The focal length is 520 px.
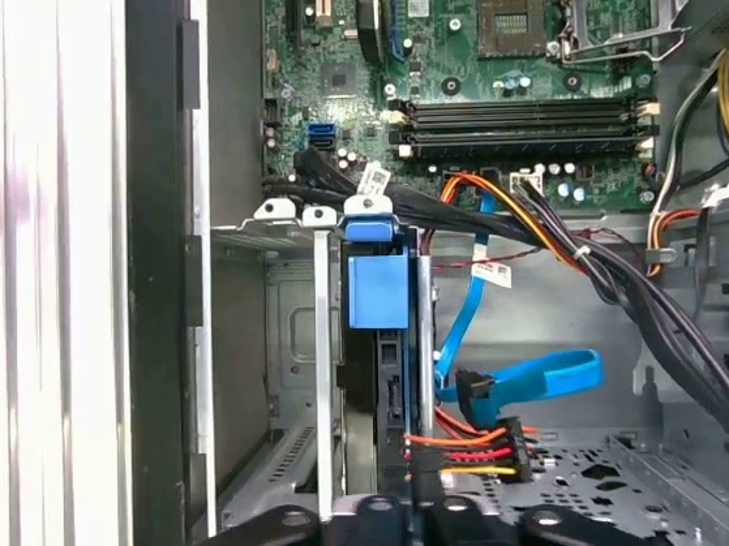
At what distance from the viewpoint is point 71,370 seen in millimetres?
364

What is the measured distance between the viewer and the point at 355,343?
191 mm

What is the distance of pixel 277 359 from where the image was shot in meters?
0.348

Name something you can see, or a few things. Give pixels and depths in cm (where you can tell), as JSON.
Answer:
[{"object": "disk", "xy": [381, 295], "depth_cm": 18.6}, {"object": "blue data cable", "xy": [535, 375]}]

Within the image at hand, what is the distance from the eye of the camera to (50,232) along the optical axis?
36.6cm

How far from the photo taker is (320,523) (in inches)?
4.31

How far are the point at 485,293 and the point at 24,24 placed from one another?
1.233 feet

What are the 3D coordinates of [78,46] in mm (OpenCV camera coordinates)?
(-202, -160, 366)

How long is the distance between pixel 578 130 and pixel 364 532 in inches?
11.15

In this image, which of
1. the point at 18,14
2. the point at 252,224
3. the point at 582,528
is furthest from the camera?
the point at 18,14

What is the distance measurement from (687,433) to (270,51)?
13.40 inches

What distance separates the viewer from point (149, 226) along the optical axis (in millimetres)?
176

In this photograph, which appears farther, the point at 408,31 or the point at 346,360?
the point at 408,31

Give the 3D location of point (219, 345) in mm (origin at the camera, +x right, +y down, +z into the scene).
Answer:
(-69, 35, 247)

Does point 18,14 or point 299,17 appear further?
point 18,14

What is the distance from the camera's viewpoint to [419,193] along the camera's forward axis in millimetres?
255

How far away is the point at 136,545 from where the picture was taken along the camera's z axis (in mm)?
176

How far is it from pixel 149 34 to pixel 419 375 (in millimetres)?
154
